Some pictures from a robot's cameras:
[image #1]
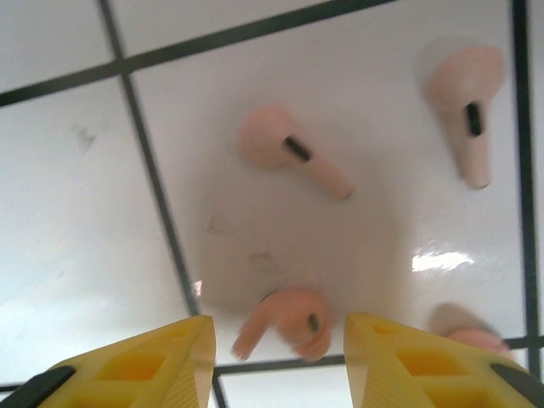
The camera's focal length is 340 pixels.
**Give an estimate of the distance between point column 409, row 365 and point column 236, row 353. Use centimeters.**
~5.5 centimetres

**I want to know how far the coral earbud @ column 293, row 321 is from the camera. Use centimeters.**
~9.9 centimetres

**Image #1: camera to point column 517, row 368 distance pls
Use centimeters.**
~6.1 centimetres

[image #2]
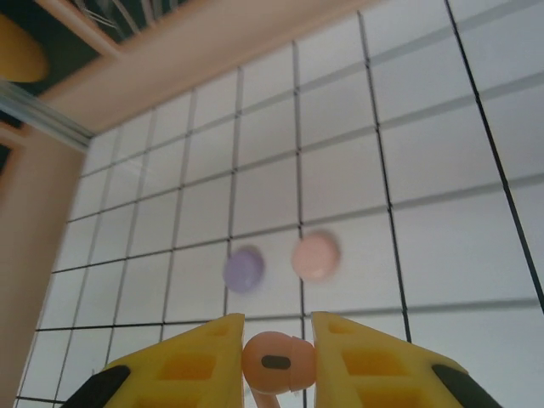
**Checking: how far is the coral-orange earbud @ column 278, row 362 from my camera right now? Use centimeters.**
~8.5 centimetres

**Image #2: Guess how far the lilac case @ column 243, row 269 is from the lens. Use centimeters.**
~37.7 centimetres

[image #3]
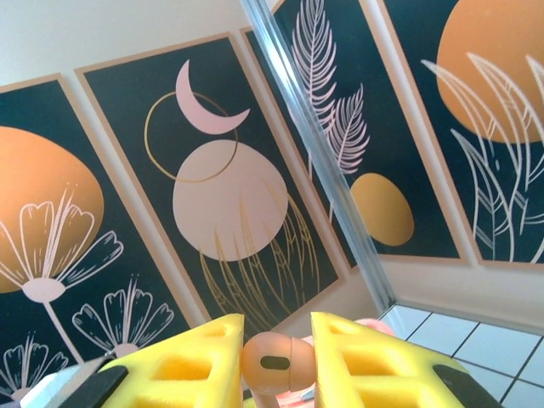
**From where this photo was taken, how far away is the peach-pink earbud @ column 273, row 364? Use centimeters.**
~8.4 centimetres

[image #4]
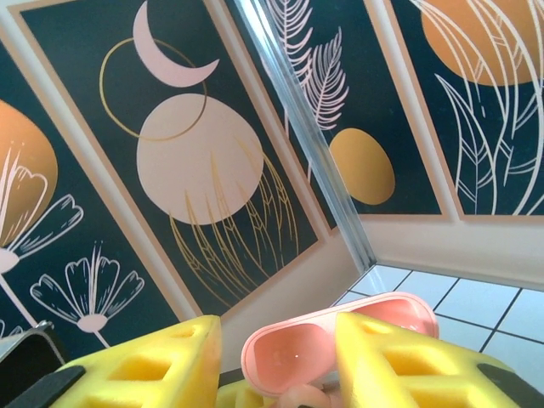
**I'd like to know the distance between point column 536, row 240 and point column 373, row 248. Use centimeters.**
~35.8 centimetres

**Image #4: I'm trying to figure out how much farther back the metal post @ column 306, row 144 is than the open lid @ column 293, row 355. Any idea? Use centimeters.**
~65.9 centimetres

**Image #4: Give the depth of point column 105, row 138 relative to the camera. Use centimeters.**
~56.9 centimetres

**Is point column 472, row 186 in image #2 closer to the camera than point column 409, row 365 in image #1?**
Nope

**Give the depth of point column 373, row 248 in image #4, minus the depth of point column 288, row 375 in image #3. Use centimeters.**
74.4 centimetres

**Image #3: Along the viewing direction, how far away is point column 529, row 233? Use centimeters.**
~51.4 centimetres

